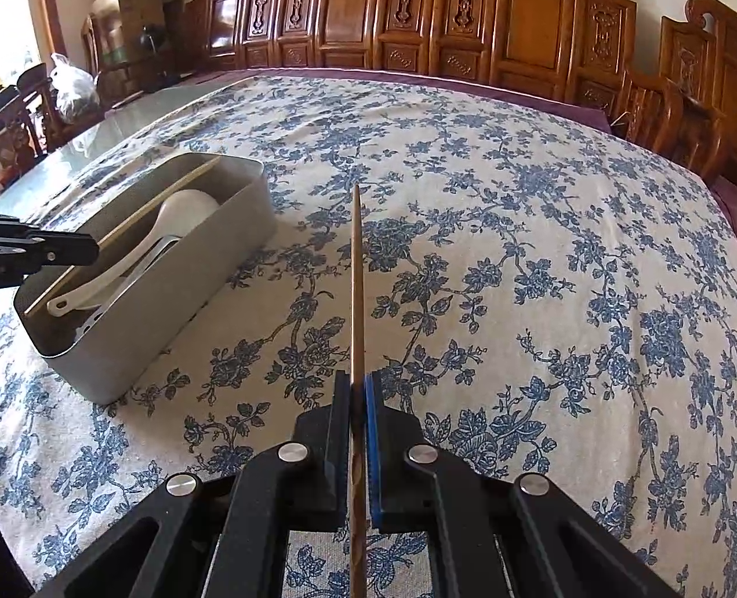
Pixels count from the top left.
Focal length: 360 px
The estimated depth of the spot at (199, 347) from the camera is 203 millimetres.
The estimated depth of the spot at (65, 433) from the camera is 154 millimetres.
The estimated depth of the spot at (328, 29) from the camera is 1128 millimetres.
